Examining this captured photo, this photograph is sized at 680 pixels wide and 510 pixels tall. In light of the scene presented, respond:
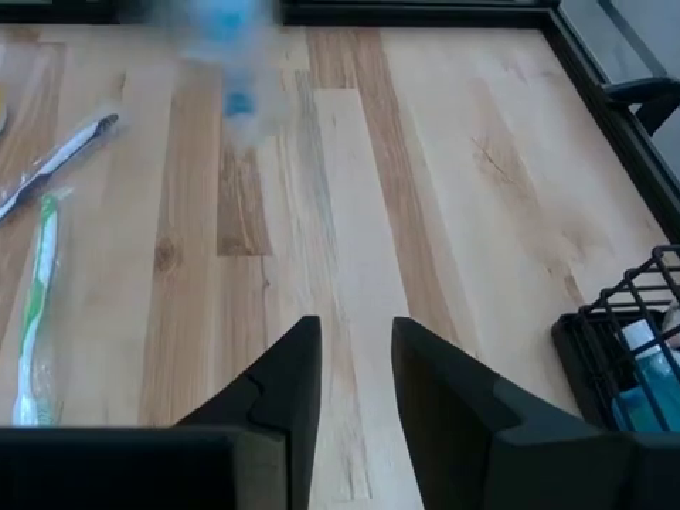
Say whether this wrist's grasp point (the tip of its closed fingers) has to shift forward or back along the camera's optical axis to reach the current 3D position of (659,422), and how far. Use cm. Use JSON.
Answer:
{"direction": "forward", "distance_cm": 13.7}

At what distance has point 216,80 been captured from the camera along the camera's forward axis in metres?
0.429

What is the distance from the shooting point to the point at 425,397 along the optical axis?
0.269 ft

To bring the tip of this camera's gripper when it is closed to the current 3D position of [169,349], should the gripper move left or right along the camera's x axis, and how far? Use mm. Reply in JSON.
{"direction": "left", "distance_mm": 112}

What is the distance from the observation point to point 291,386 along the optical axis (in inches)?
2.75

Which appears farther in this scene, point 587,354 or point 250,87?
point 250,87

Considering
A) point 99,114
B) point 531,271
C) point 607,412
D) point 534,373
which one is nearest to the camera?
point 607,412

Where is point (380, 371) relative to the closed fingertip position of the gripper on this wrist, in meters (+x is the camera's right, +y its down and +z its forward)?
(0.021, 0.055, 0.185)

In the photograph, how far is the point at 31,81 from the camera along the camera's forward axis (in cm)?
40.1

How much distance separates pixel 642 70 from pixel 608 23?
14.21 inches

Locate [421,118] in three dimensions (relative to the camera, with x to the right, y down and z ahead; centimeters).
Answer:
(7.5, -12.7, 43.2)

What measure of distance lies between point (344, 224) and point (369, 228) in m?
0.019

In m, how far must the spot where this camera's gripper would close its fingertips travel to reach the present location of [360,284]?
0.219

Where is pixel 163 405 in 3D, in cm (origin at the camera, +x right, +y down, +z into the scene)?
(-10.5, 9.0, 26.6)

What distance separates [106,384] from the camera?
0.879 feet

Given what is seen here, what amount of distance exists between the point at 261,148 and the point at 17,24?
30.0 centimetres

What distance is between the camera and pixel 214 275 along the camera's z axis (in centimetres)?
31.7

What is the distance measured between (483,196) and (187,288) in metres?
0.247

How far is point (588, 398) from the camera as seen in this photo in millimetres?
290

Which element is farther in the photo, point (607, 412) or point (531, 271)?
point (531, 271)

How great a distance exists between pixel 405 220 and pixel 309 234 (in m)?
0.077

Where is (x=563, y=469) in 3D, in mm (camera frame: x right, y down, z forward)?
(22, 21, 46)

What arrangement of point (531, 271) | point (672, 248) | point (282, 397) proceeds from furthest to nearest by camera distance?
point (531, 271) > point (672, 248) > point (282, 397)

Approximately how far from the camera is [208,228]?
338mm

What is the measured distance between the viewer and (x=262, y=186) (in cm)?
36.6

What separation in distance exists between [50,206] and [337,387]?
249mm

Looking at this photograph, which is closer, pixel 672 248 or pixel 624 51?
pixel 672 248
